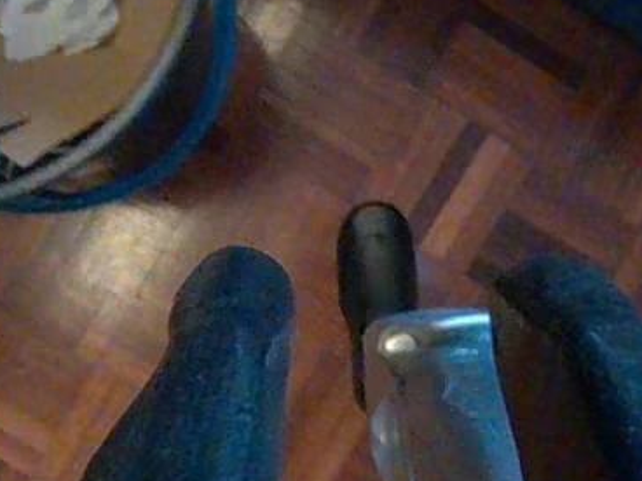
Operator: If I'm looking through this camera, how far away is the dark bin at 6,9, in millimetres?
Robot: About 487 mm.
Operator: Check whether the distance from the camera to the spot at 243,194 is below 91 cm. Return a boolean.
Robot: True
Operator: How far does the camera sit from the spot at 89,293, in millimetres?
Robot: About 655 mm.
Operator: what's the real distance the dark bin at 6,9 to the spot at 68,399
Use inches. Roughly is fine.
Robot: About 14 in.
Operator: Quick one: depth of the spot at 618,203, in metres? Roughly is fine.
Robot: About 0.66 m.
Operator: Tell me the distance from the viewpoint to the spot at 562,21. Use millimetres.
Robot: About 645 mm.
